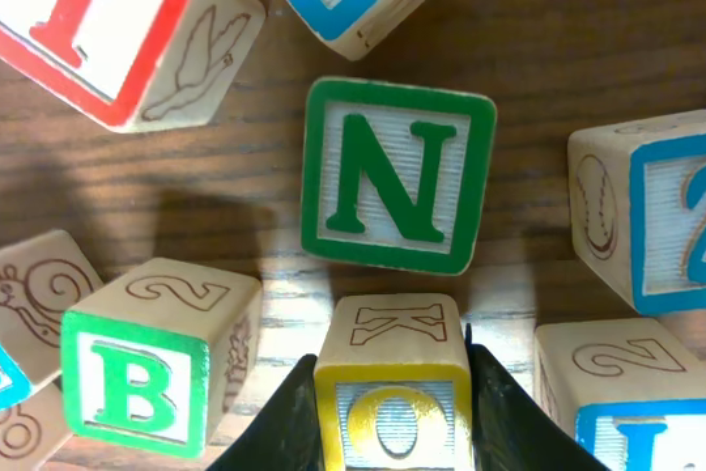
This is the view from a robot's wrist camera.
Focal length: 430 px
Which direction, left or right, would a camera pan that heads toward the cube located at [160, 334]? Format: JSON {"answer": "left"}
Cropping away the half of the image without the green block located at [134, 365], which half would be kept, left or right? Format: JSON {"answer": "left"}
